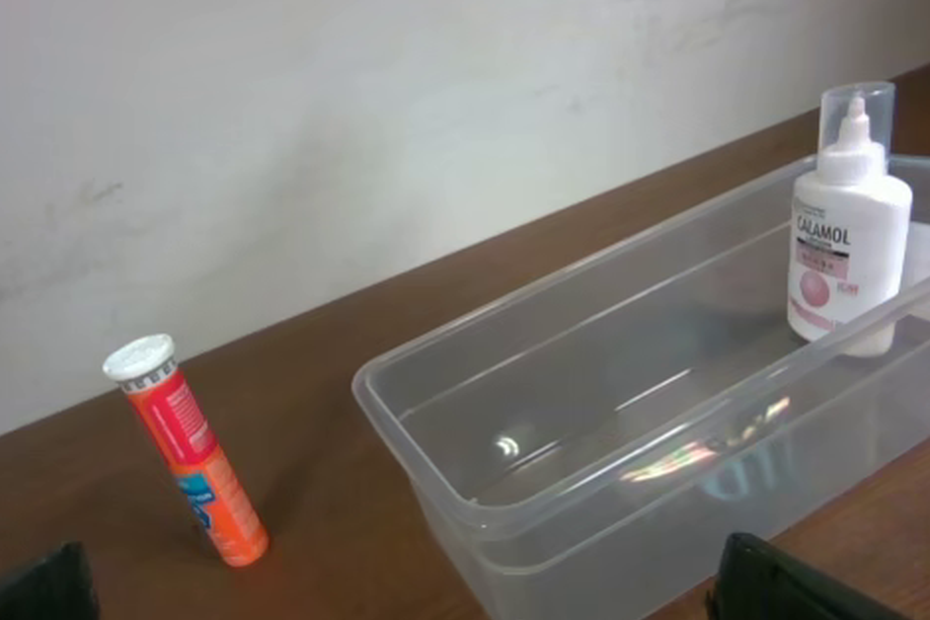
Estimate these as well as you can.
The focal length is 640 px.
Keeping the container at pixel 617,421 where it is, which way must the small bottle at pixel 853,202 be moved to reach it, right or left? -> left
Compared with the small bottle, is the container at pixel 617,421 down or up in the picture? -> down
